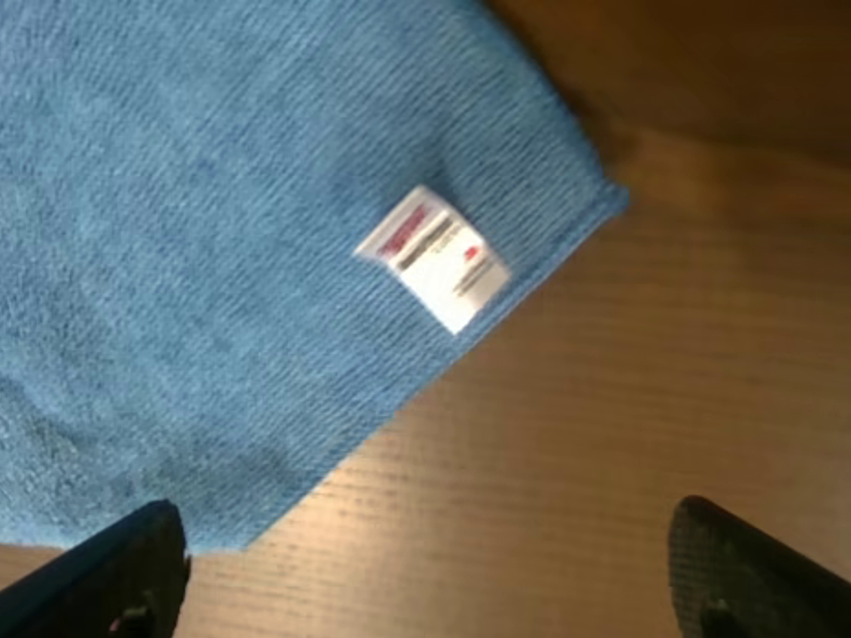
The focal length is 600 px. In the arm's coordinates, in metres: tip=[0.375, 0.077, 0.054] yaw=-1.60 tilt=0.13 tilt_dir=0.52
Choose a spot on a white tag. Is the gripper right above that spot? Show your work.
White tag: pixel (426, 241)
Where the gripper would land: (436, 381)
Offset right in the picture ≈ -0.003 m
Offset up in the picture ≈ 0.038 m
Picture right, in the arm's axes = (cos(yaw), sin(yaw)) = (cos(-1.60), sin(-1.60)) = (-0.029, -1.000)
Picture up, in the arm's axes = (-sin(yaw), cos(yaw)) = (1.000, -0.029)
Move = offset right · picture right + offset up · picture up = -0.003 · (-0.029, -1.000) + 0.038 · (1.000, -0.029) = (0.038, 0.002) m
New position = tip + move = (0.375, 0.077) + (0.038, 0.002) = (0.413, 0.079) m
Distance to move = √(0.038² + 0.002²) = 0.038 m
Lined up (within 0.02 m)? 0.038 ≥ 0.02, so no
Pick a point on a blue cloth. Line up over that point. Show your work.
Blue cloth: pixel (127, 340)
Where the gripper would land: (436, 381)
Offset right in the picture ≈ -0.083 m
Offset up in the picture ≈ 0.009 m
Picture right, in the arm's axes = (cos(yaw), sin(yaw)) = (cos(-1.60), sin(-1.60)) = (-0.029, -1.000)
Picture up, in the arm's axes = (-sin(yaw), cos(yaw)) = (1.000, -0.029)
Move = offset right · picture right + offset up · picture up = -0.083 · (-0.029, -1.000) + 0.009 · (1.000, -0.029) = (0.011, 0.083) m
New position = tip + move = (0.375, 0.077) + (0.011, 0.083) = (0.386, 0.160) m
Distance to move = √(0.011² + 0.083²) = 0.084 m
Lined up already (within 0.02 m)? 0.084 ≥ 0.02, so no
